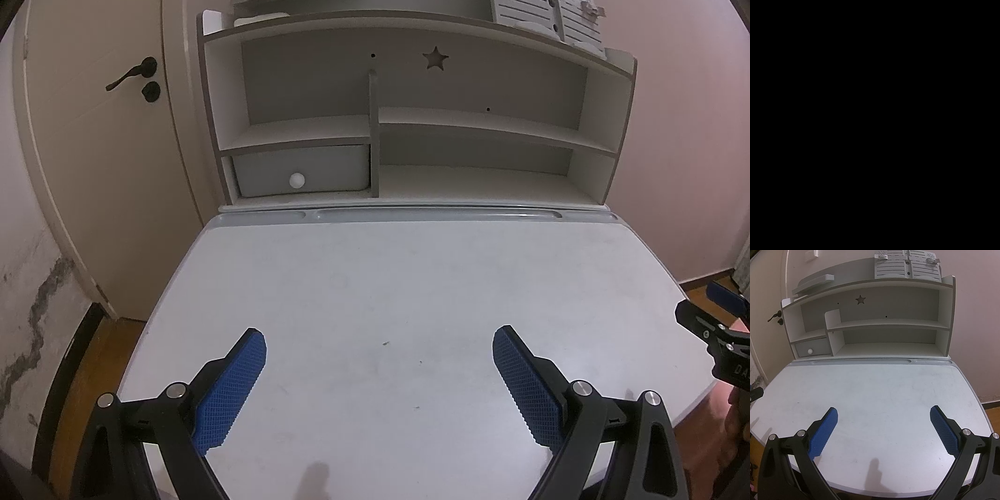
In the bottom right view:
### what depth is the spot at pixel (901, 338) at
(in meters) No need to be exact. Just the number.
0.55

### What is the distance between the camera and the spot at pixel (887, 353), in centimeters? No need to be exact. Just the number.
47

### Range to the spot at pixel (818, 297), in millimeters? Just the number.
435

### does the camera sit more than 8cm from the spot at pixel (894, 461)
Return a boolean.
true

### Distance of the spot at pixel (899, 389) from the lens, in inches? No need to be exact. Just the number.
12

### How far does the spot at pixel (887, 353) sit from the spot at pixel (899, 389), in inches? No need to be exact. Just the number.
8

